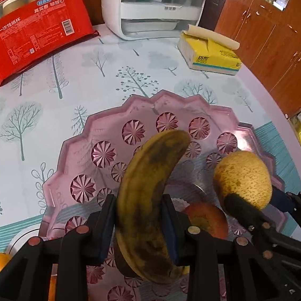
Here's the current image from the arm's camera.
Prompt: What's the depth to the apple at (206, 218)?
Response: 5.7 inches

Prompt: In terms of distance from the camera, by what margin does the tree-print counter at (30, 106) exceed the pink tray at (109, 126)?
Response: 2.6 inches

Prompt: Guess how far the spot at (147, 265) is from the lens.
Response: 3.6 inches

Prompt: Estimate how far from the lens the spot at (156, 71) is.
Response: 12.1 inches

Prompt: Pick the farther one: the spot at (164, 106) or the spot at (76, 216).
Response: the spot at (164, 106)

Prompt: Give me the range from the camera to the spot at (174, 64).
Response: 12.9 inches

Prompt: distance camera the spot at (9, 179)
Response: 6.9 inches

